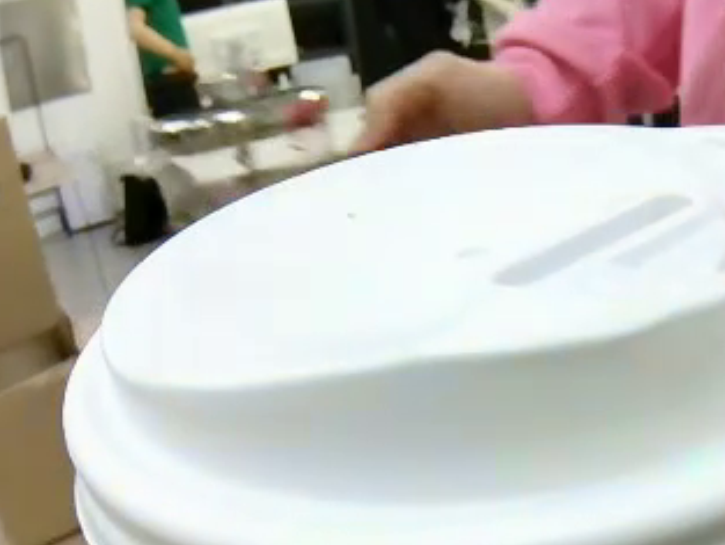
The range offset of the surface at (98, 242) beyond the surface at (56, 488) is 4.98 metres.
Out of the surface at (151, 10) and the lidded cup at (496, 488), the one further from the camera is the surface at (151, 10).
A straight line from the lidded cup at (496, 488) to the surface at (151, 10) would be 4.42 metres long.
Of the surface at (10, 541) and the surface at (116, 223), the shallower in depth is the surface at (10, 541).
